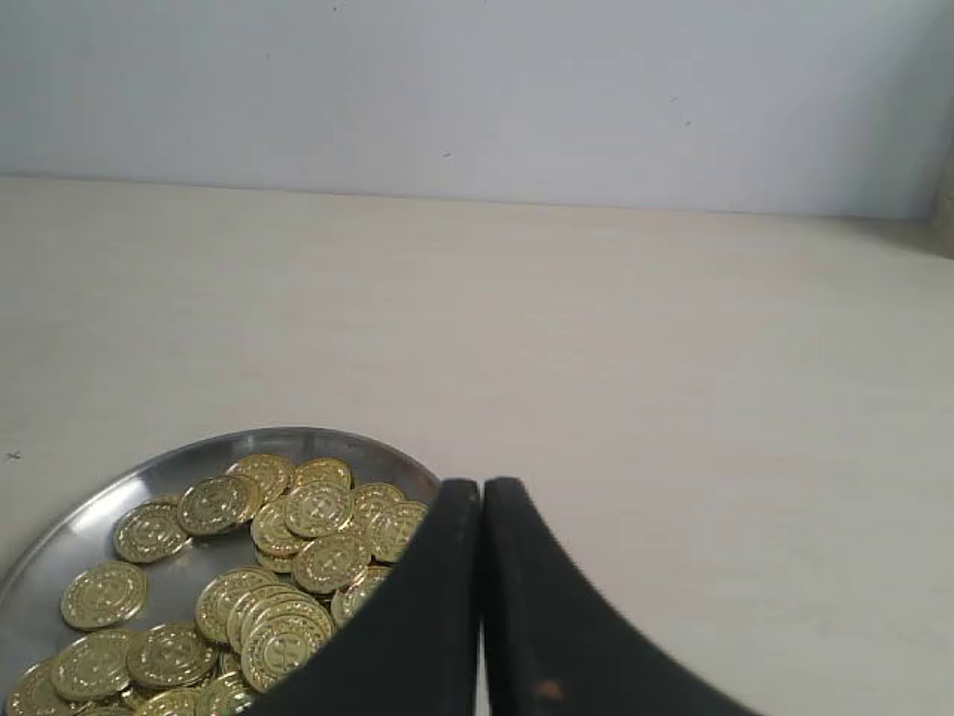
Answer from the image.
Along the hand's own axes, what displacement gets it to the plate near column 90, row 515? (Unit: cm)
Move 18 cm left, 13 cm down and 20 cm forward.
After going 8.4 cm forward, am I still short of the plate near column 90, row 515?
yes
